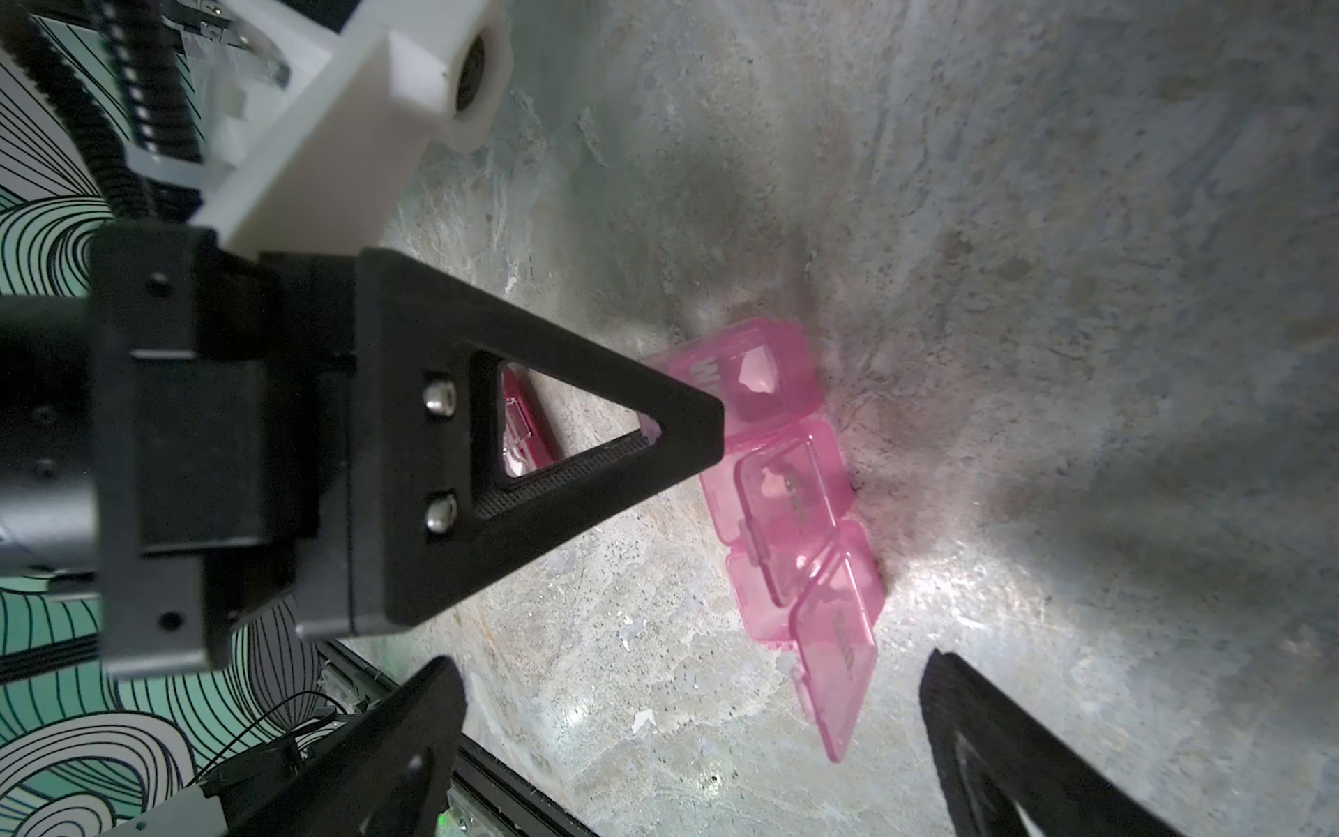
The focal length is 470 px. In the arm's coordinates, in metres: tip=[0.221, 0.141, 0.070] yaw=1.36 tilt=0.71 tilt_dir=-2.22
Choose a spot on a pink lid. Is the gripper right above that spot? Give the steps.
Pink lid: at (839, 594)
Spot straight below the gripper: (817, 552)
Offset right in the image ≈ 0.014 m
Offset up in the image ≈ -0.001 m
Image right, in the arm's axes = (cos(yaw), sin(yaw)) = (cos(1.36), sin(1.36)) = (0.209, 0.978)
Image up, in the arm's axes = (-sin(yaw), cos(yaw)) = (-0.978, 0.209)
Move = offset right × image right + offset up × image up = 0.014 × (0.209, 0.978) + (-0.001) × (-0.978, 0.209) = (0.004, 0.013) m
Goal = tip + move = (0.221, 0.141) + (0.004, 0.013) = (0.225, 0.154) m
Distance to move = √(0.004² + 0.013²) = 0.014 m
Lined up (within 0.02 m)? 0.014 < 0.02, so yes
